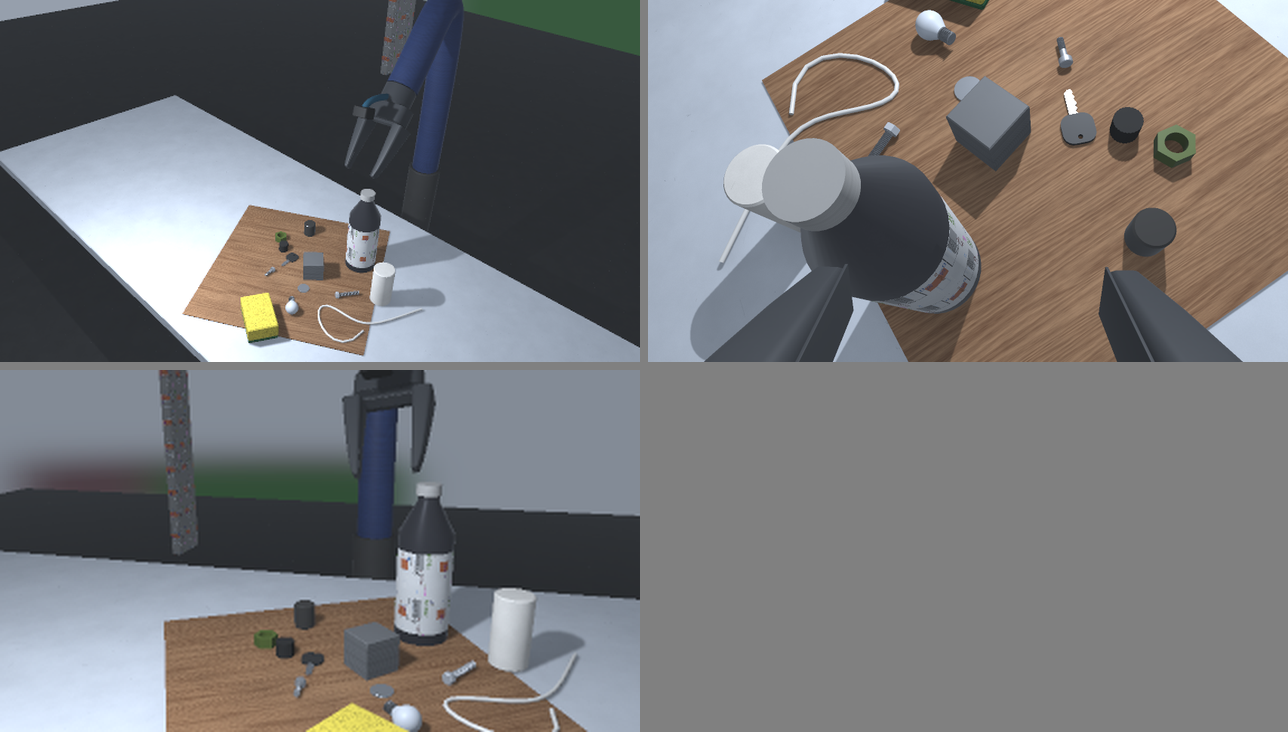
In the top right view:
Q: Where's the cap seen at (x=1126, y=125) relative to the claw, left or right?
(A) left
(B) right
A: B
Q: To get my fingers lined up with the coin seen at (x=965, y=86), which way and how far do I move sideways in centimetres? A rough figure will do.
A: 1 cm left
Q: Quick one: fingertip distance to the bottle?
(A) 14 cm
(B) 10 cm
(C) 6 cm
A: C
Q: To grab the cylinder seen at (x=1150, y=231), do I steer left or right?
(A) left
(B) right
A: B
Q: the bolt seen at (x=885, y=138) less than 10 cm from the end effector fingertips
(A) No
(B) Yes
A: A
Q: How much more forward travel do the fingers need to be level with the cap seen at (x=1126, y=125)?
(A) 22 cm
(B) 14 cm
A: A
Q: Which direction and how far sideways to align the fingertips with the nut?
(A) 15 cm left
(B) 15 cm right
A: B
